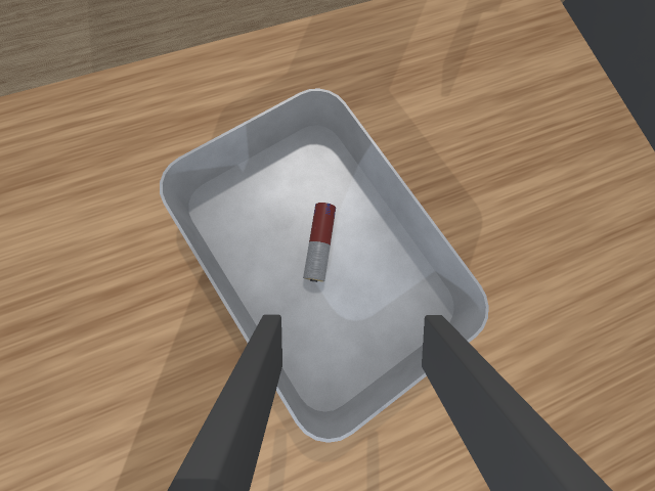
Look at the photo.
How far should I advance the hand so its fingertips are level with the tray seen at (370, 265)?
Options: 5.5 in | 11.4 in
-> 5.5 in
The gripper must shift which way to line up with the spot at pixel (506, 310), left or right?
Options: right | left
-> right
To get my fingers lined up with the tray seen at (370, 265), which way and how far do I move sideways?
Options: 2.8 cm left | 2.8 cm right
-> 2.8 cm right
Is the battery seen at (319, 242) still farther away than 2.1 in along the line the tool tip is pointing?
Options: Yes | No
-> Yes
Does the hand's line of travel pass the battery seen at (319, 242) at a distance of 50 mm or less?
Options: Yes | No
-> Yes
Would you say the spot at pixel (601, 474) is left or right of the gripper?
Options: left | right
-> right
